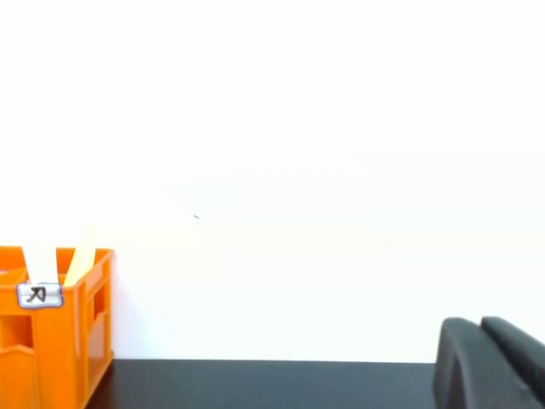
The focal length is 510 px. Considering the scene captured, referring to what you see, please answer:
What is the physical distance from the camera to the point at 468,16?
54.7 cm

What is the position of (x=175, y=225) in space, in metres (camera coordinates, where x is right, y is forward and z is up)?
(-0.106, 0.576, -0.011)

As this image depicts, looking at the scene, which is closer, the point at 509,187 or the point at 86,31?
the point at 86,31

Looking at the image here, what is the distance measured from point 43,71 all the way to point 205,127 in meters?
0.175

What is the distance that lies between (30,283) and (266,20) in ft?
1.120

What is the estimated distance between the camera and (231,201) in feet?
1.884

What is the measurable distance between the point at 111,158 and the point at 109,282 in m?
0.135

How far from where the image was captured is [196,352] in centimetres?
60.6

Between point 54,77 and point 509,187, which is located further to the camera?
point 509,187

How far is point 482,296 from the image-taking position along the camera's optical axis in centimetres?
61.0

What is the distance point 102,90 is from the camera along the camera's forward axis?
54.9cm

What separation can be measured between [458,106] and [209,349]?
392 mm

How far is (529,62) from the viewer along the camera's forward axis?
1.838 feet

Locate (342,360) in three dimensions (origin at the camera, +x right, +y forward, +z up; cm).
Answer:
(8.5, 61.6, -17.3)

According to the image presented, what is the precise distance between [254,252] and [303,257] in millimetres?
57

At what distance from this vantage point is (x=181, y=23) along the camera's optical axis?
538mm

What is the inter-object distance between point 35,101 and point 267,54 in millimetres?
249

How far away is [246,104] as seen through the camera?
1.822 feet

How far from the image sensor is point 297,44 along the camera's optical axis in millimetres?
545

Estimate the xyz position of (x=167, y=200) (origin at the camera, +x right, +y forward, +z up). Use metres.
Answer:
(-0.115, 0.574, 0.017)

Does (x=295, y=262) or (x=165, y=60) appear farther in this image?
(x=295, y=262)
